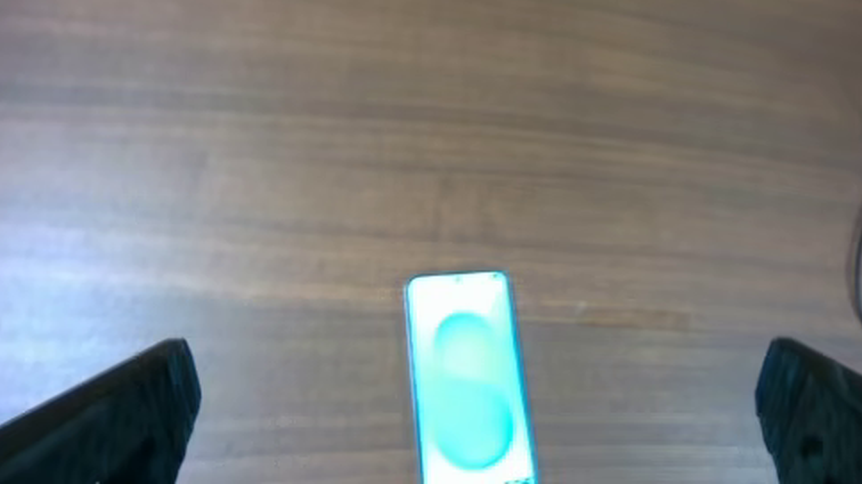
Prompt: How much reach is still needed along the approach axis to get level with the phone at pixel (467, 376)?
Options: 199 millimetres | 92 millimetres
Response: 199 millimetres

